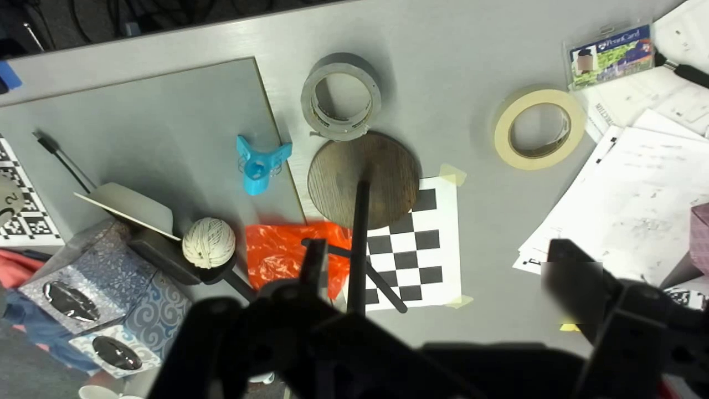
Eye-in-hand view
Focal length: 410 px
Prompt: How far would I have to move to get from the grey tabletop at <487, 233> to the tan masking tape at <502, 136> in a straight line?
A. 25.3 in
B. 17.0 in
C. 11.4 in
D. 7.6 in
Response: D

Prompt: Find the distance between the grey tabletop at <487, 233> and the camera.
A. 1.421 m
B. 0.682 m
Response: B

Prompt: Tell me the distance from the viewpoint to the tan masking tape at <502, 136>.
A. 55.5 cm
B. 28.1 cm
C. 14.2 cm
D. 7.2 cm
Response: A

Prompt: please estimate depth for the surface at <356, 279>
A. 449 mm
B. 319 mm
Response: A

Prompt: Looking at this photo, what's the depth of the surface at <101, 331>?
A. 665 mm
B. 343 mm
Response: A

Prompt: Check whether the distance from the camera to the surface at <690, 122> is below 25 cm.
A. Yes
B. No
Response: B

